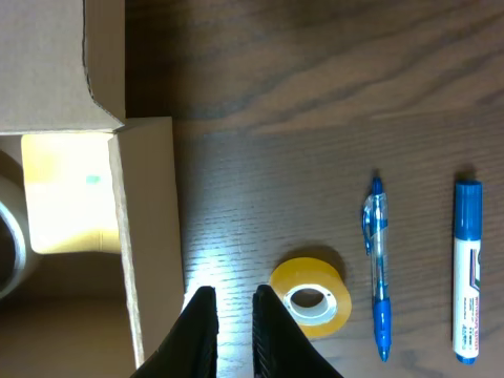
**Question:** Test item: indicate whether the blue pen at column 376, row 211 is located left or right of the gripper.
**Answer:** Right

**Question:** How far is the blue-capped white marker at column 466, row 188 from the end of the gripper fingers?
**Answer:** 194 millimeters

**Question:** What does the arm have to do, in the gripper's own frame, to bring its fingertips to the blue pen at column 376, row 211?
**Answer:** Right by 93 millimeters, down by 37 millimeters and forward by 127 millimeters

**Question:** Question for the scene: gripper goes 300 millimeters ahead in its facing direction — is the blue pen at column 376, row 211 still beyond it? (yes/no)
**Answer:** No

